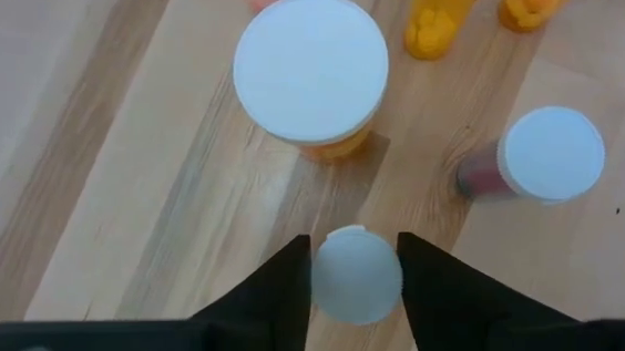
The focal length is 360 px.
- nearer item, point (36,271) vs the small white-capped bottle at (357,275): the small white-capped bottle at (357,275)
- nearer item, point (367,250) vs point (139,219): point (367,250)
- nearer item, point (218,80) vs point (489,179): point (489,179)
- measured depth of point (233,103): 17.7 centimeters
